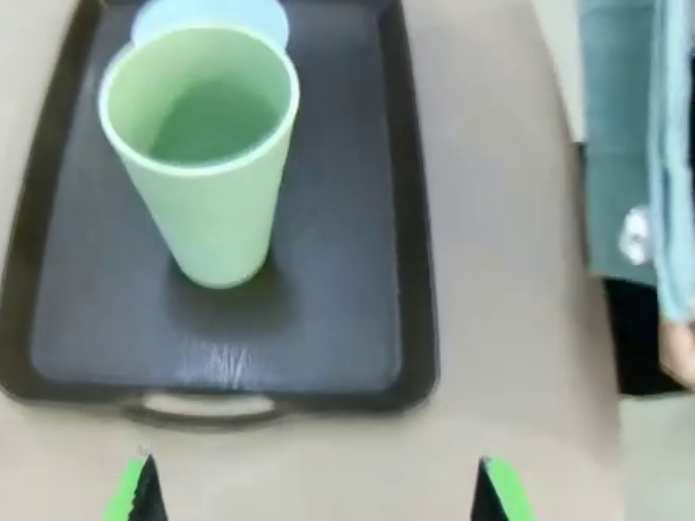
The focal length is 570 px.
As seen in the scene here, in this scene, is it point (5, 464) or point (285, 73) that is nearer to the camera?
point (285, 73)

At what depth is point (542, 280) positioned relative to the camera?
1.354 ft

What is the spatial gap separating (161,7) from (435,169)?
246mm

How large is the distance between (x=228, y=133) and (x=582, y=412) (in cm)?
30.3

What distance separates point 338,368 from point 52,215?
0.233 m

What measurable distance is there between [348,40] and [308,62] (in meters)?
0.046

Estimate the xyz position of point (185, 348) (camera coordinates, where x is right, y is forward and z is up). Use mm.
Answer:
(-104, 356, -56)

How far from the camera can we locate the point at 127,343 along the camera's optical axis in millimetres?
351

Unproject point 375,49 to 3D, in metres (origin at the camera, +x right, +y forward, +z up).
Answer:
(0.025, 0.477, 0.183)

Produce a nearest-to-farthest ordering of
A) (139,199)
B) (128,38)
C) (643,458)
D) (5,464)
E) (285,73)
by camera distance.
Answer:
(285,73) → (5,464) → (139,199) → (128,38) → (643,458)

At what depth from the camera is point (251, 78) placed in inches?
10.96

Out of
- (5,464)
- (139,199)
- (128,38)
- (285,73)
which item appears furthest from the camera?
(128,38)

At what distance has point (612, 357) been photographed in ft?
1.303

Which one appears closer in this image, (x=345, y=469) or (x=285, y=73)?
(x=285, y=73)

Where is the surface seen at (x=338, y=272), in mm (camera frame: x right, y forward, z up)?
(-6, 390, -8)

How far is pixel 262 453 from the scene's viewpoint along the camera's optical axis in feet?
1.113

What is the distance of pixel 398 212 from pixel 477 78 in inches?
6.56

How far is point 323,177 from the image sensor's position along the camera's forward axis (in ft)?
1.369

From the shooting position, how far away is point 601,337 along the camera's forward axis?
15.82 inches

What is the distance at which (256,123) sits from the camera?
12.15 inches

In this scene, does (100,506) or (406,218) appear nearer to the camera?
(100,506)

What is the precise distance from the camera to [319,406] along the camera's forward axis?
1.114 feet

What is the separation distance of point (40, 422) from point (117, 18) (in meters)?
0.355
